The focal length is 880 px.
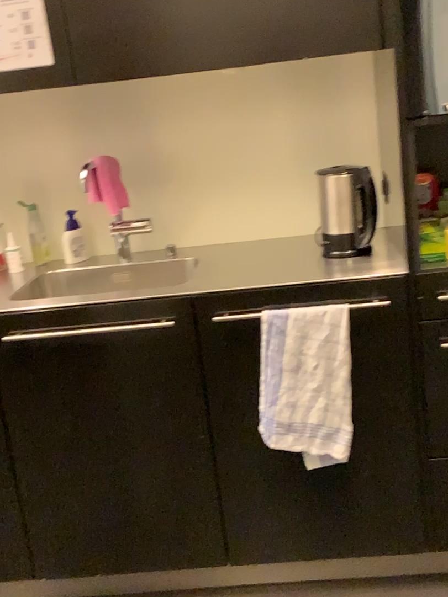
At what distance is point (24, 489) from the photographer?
2445 millimetres

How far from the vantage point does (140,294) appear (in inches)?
91.1

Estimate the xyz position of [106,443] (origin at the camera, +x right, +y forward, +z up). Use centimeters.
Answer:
(-31, 238, -39)

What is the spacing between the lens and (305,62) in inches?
103

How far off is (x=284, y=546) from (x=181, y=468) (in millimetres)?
367

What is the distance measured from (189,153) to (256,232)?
1.06ft

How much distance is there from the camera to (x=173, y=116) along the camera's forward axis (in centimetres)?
273

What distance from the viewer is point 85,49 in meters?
2.36

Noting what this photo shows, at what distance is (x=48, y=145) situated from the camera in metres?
2.80

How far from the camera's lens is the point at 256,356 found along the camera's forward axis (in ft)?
7.41

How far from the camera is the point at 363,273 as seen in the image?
227 cm

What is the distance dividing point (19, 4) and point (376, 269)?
1.17m

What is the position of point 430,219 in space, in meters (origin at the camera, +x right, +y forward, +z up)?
(0.58, 2.45, 0.22)

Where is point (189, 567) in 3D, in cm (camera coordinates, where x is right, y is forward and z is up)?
(-10, 247, -75)

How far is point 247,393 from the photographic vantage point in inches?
90.5
